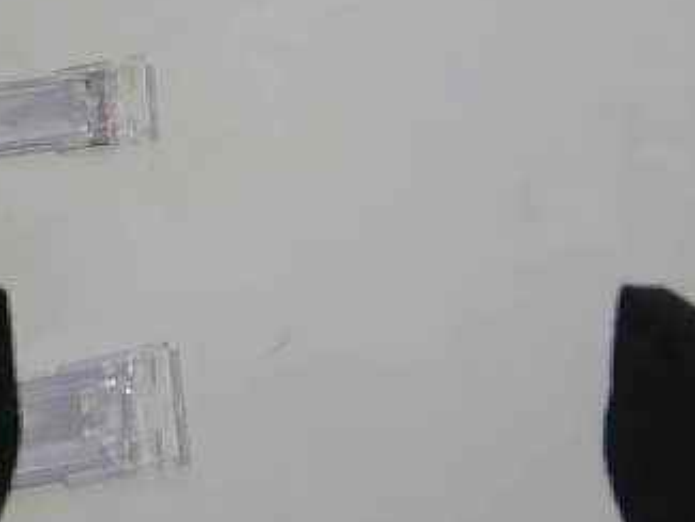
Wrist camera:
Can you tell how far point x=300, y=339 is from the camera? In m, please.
0.351

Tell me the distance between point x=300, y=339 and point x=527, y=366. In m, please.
0.075

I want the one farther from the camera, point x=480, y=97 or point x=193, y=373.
point x=480, y=97

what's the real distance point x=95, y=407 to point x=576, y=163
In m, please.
0.192

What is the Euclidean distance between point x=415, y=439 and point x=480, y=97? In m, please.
0.142

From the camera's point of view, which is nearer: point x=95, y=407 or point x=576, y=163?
point x=95, y=407

